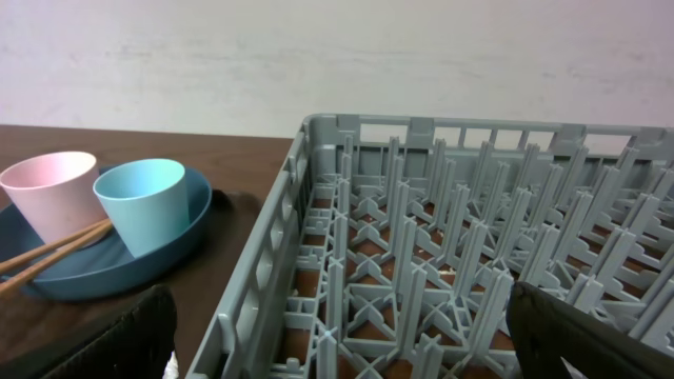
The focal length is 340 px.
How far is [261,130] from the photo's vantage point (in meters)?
0.617

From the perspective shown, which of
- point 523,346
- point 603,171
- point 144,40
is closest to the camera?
point 523,346

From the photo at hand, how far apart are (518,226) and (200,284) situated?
0.310 metres

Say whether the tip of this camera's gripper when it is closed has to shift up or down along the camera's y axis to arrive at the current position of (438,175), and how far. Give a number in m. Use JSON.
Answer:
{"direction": "up", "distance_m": 0.051}

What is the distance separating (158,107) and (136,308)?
62.8cm

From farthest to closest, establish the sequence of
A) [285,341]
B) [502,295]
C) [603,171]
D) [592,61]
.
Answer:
[592,61] > [603,171] > [285,341] > [502,295]

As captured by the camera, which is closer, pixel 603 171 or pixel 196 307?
pixel 196 307

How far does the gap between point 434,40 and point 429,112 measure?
0.111 metres

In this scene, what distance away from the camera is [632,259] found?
35.1cm

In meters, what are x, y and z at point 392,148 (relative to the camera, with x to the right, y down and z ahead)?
(0.073, -0.049, 0.429)

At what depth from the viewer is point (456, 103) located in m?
0.555

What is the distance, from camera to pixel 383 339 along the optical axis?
0.863ft

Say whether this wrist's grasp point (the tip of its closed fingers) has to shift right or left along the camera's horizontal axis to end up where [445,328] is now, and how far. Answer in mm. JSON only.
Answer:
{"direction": "right", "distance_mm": 87}

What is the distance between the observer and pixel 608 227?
38.4 centimetres

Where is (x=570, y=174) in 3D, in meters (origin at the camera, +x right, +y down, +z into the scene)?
(0.295, -0.017, 0.423)

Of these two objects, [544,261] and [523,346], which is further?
[544,261]

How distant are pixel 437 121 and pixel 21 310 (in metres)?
0.460

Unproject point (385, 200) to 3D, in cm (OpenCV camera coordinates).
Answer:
(6.4, 1.5, 42.3)

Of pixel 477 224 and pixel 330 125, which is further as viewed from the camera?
pixel 330 125

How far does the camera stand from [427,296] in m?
0.291

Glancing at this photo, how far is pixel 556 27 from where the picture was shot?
0.488m

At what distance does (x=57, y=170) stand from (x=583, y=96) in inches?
27.81

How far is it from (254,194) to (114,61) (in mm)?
375

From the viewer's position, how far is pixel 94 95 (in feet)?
2.026

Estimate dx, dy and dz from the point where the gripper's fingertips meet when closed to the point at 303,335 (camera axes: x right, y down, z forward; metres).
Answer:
(-0.024, 0.082, 0.177)

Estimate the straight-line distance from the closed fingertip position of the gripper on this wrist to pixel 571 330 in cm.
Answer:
5.5

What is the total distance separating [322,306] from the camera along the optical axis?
0.281m
